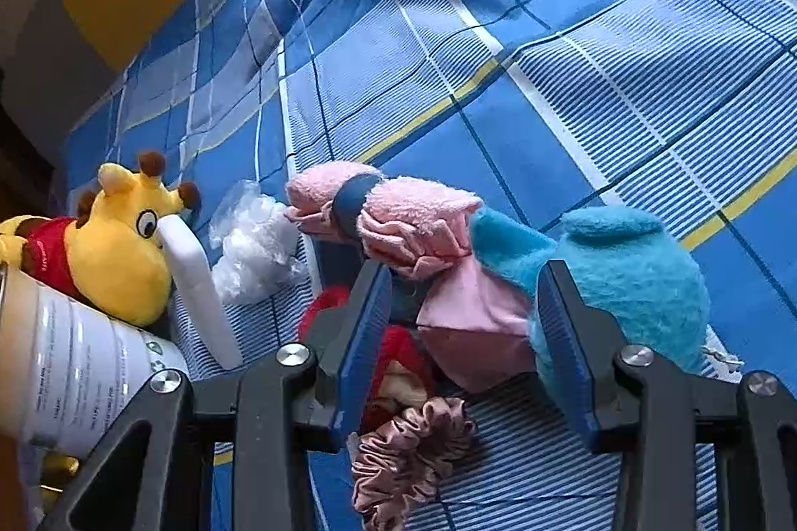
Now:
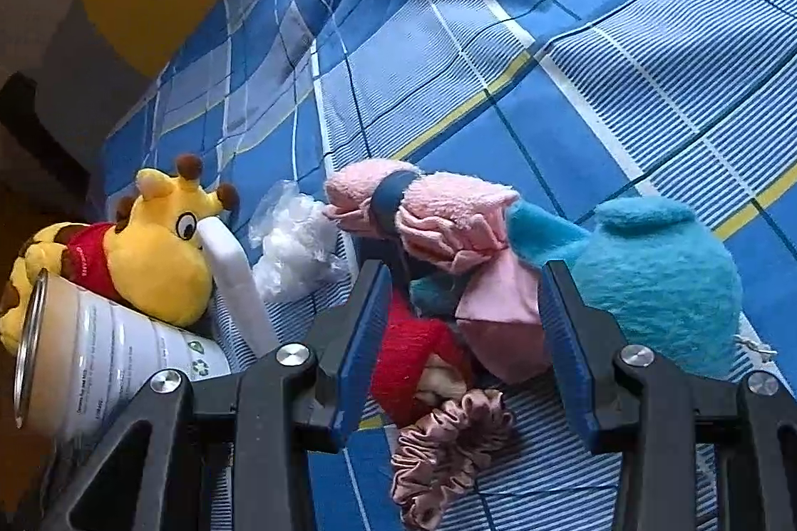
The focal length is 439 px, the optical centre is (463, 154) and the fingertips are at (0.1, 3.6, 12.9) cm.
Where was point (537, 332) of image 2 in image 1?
[503, 340]
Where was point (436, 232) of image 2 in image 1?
[398, 236]
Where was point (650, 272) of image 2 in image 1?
[618, 283]
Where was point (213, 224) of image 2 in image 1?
[174, 222]
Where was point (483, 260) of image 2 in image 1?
[445, 266]
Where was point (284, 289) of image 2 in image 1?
[243, 290]
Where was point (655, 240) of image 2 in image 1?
[623, 251]
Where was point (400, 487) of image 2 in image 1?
[361, 495]
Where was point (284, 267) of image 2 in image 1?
[245, 268]
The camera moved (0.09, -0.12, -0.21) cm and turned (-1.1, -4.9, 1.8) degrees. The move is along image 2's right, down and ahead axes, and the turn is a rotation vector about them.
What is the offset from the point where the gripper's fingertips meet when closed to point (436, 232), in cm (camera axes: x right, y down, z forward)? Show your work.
In image 1: (398, 236)
Lens distortion: small
With the camera's turn undone = (398, 236) rotated by (1.1, 4.9, -1.8) degrees = (439, 228)
Disparity in y = 228 - 232 = -4 px, too small to triangulate
Estimated depth: about 18.6 cm
Right of the camera = (x - centre x) * depth / focal length = (436 - 463) * 18.6 / 439 = -1.1 cm
Down from the camera = (y - centre y) * depth / focal length = (232 - 154) * 18.6 / 439 = 3.3 cm
From the fingertips = (right, down, depth) - fingertips = (-1.1, 3.3, 18.6) - (0.1, 3.6, 12.9) = (-1.2, -0.3, 5.7) cm
Between the fingers? no
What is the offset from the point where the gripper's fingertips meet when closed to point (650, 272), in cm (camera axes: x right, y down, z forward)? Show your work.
In image 1: (618, 283)
Lens distortion: too large to triangulate
Estimated depth: about 11.0 cm
Right of the camera: about 5.1 cm
Down from the camera: about 3.2 cm
From the fingertips = (right, down, depth) - fingertips = (5.1, 3.2, 11.0) - (0.1, 3.6, 12.9) = (5.0, -0.4, -1.9) cm
Between the fingers? no
